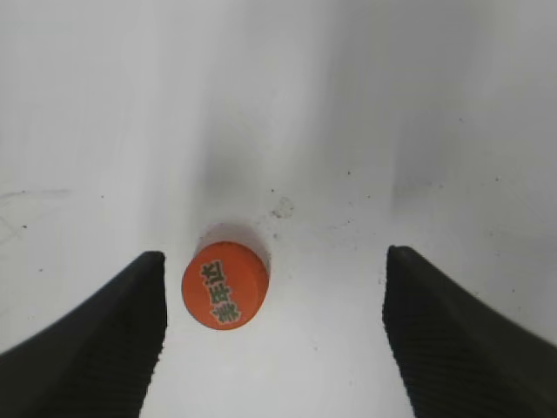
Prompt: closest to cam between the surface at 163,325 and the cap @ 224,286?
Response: The surface at 163,325

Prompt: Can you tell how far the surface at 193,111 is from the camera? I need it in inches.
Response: 5.9in

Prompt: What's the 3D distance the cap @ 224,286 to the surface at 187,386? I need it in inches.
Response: 1.9in

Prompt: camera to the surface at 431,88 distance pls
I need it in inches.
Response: 5.4in

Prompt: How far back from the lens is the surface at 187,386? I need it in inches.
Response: 6.6in

